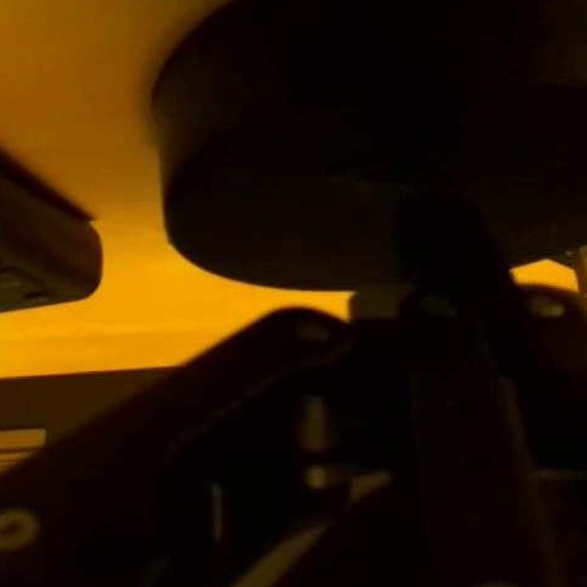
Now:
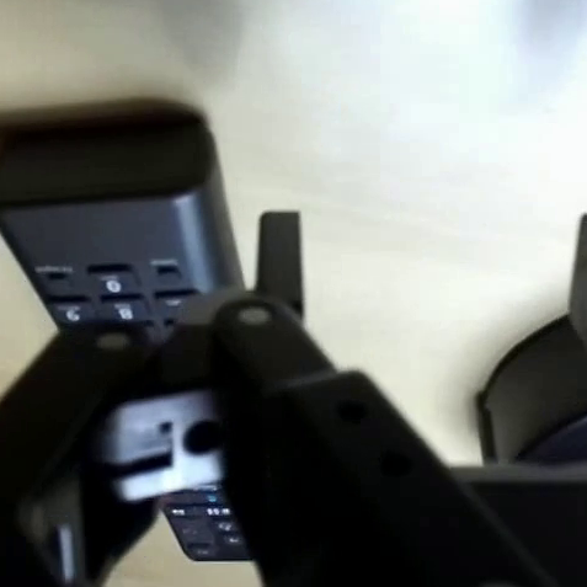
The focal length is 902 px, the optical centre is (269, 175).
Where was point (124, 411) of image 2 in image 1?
on the gripper
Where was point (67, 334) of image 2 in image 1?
on the gripper
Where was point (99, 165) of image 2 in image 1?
out of view
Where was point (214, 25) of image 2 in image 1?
out of view
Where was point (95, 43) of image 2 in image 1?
out of view
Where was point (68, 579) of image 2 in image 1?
on the gripper
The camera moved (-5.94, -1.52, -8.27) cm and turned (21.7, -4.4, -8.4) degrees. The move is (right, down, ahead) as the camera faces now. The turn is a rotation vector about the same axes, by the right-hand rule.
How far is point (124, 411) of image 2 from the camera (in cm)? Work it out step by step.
Same point in image 1: it moves with the camera, so can't triangulate
Estimated depth ≈ 10.9 cm
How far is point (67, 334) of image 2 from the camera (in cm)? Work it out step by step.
Same point in image 1: it moves with the camera, so can't triangulate
Estimated depth ≈ 11.8 cm
